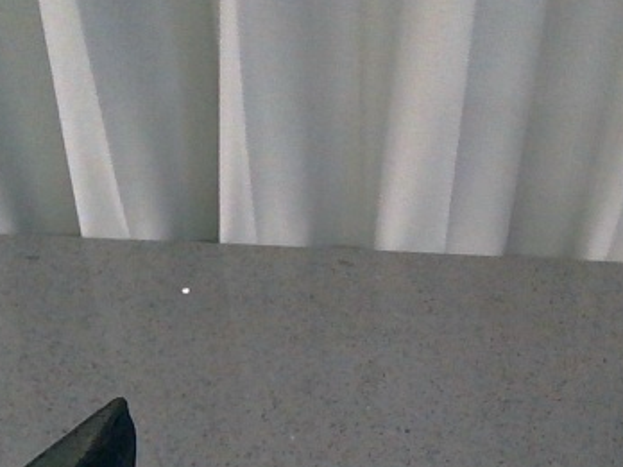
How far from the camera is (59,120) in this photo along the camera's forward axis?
2.133 ft

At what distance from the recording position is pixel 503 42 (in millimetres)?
565

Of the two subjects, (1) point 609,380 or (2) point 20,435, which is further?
(1) point 609,380

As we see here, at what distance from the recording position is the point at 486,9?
1.812 feet

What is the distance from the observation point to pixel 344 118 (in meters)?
0.65

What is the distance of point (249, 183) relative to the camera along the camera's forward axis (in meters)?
0.65

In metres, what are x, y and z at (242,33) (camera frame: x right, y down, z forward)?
(-0.052, -0.154, 0.565)

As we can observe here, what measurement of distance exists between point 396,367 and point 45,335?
27.2 centimetres

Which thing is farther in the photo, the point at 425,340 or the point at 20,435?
the point at 425,340

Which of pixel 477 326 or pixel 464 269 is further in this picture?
pixel 464 269

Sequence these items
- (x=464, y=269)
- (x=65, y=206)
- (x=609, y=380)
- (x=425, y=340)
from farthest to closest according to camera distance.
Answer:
(x=65, y=206) > (x=464, y=269) > (x=425, y=340) > (x=609, y=380)

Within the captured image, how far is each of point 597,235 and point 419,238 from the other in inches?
6.59

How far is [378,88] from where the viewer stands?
63.1 centimetres

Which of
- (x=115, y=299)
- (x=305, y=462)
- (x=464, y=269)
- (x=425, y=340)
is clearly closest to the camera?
(x=305, y=462)

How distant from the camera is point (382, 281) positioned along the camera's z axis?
63.4 centimetres

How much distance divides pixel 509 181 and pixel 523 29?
136mm

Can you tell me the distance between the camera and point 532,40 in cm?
56.4

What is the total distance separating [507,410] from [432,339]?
9.4 cm

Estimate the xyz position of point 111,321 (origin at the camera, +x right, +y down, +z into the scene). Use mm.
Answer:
(-159, 71, 579)

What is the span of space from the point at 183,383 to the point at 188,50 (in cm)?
29.1

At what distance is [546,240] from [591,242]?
0.139 ft

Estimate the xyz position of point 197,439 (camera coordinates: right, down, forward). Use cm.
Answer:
(-7.3, 13.4, 46.3)

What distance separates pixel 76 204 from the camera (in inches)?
27.36
